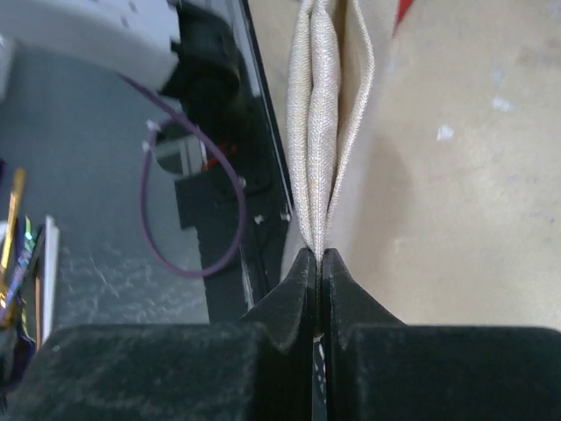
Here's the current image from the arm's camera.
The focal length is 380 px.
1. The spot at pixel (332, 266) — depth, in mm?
Depth: 119 millimeters.
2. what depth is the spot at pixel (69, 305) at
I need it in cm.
Depth: 47.3 centimeters.
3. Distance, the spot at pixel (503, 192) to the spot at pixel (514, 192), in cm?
Roughly 1.0 centimeters in a straight line.
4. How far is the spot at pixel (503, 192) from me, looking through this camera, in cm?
Around 36.8 centimeters.
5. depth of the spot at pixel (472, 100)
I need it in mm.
Roughly 410 millimeters.
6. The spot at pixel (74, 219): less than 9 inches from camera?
No.
